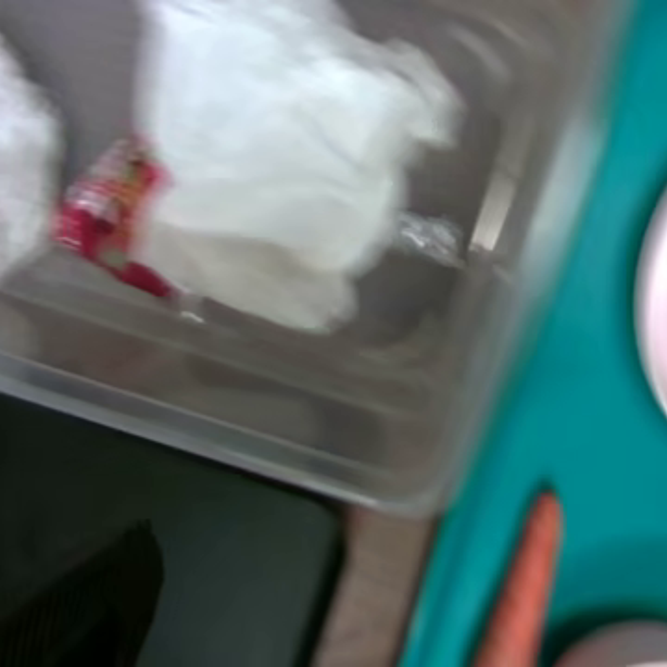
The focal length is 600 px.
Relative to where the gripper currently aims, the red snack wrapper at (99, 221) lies 126 mm left and 8 mm up.
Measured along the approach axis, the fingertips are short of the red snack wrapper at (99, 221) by 161 mm.
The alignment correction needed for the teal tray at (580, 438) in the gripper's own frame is 76 mm right and 96 mm down.
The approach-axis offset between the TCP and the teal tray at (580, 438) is 162 mm.
